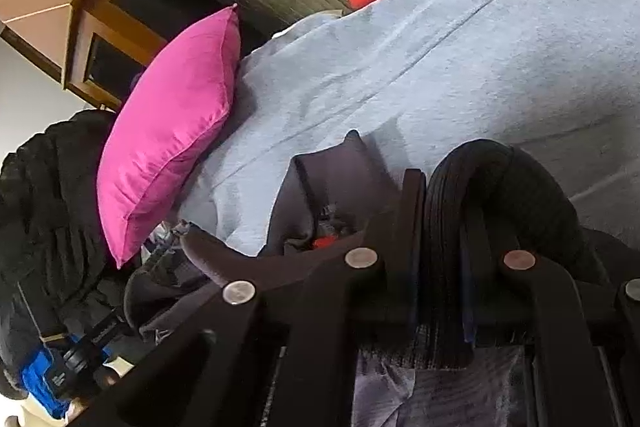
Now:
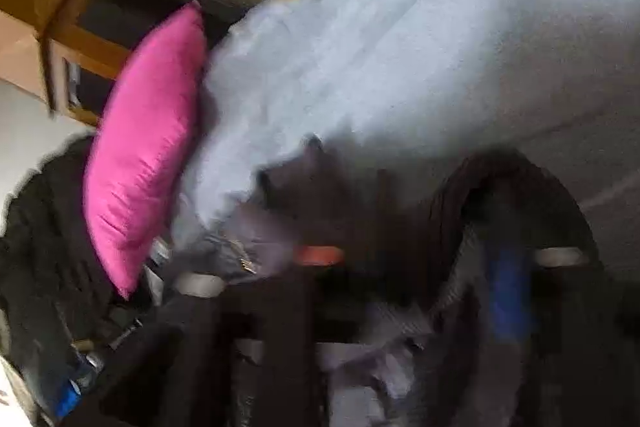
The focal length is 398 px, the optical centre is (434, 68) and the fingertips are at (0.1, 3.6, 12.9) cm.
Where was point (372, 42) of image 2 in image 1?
[419, 59]
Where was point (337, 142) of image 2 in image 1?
[380, 140]
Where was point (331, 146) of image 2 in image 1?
[375, 144]
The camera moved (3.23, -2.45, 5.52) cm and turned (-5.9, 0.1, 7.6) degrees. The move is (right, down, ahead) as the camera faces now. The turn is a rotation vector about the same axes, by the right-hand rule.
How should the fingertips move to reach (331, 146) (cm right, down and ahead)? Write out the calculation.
Same point in image 1: (375, 144)
Lens distortion: small
With the camera's turn undone = (375, 144) rotated by (5.9, -0.1, -7.6) degrees = (383, 109)
Parallax in x = 383 - 331 = 52 px
Pixels from centre = 383 - 434 = -51 px
Depth = (focal length * move right - pixels from centre * move ahead) / parallax = (398 * 3.23 - (-51) * 5.52) / 52 = (1285.54 - (-281.52)) / 52 = 1567.06 / 52 = 30.1 cm
Right of the camera ≈ -8.1 cm
Down from the camera ≈ 6.1 cm
Offset = (right, down, depth) - fingertips = (-8.1, 6.1, 30.1) - (0.1, 3.6, 12.9) = (-8.2, 2.5, 17.2) cm
Between the fingers? no
